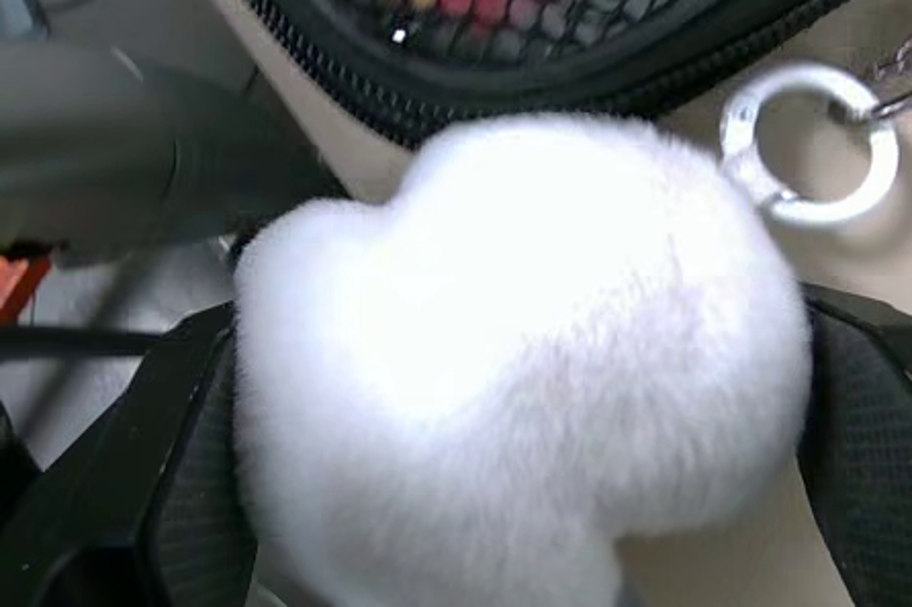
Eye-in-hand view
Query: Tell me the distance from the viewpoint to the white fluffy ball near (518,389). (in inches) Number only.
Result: 2.8
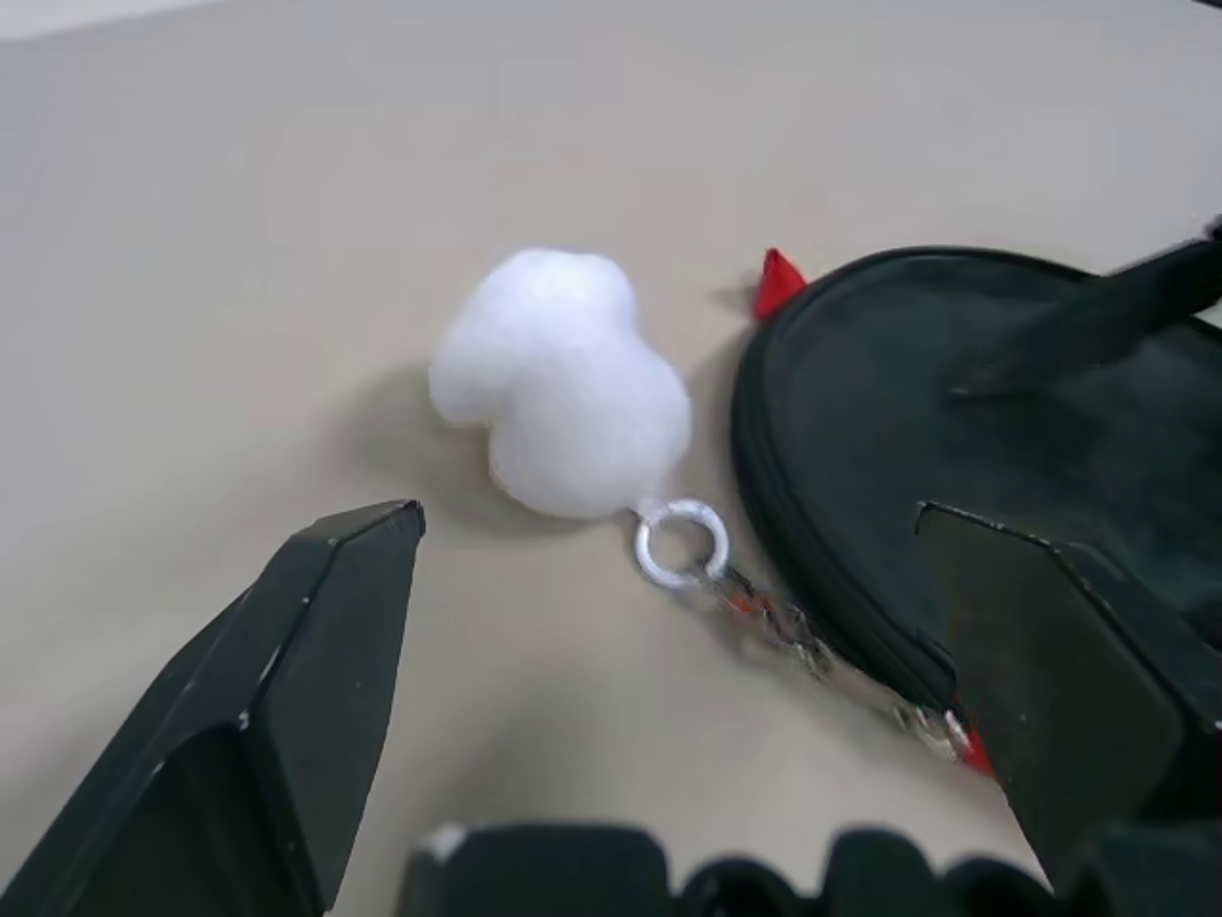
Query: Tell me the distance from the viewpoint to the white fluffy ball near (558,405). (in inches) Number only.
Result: 6.3
